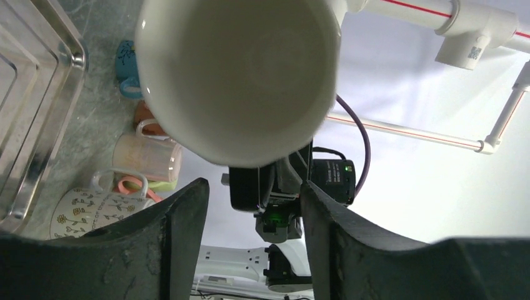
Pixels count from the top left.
Query: How far apart are the fingertips and the metal tray @ 43,49?
Result: The gap is 31.0 centimeters.
Query: I need the approach-axis distance from the fingertips to the blue mug @ 125,67.
Result: Around 33.1 centimeters forward.
Query: how far left-right is the blue mug @ 125,67 relative to the hand
Result: Something like 24.2 centimeters to the left.
